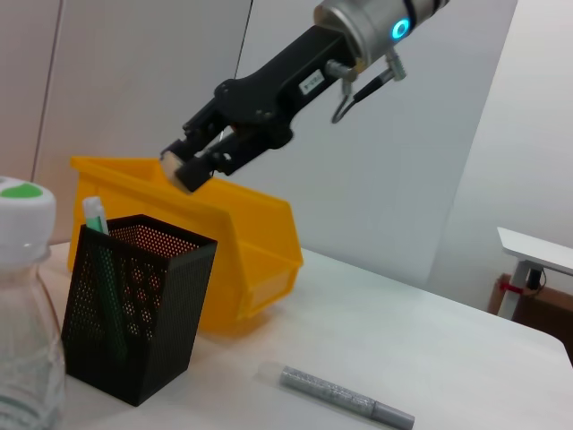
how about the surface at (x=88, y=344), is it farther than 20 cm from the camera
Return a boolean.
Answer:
True
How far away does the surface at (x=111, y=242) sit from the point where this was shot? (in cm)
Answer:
The surface at (x=111, y=242) has a depth from the camera of 36.8 cm.
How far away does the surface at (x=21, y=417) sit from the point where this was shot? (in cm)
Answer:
Relative to the camera, the surface at (x=21, y=417) sits at a depth of 16.9 cm.
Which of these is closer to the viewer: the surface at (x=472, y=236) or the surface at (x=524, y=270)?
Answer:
Comparing the surface at (x=472, y=236) and the surface at (x=524, y=270), the smaller distance from the camera belongs to the surface at (x=524, y=270).
